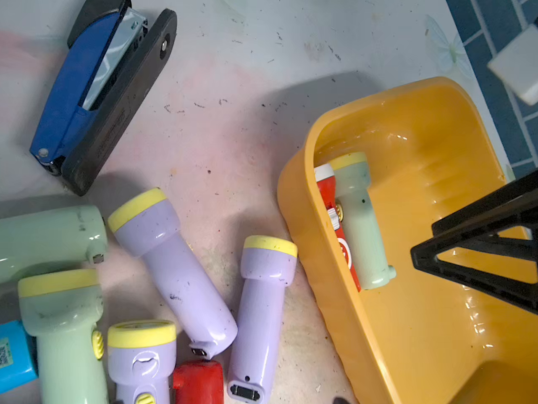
1. How far must the fingertips go to be at the blue-and-black stapler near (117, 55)? Reply in plain English.
I estimate 23.4 cm.
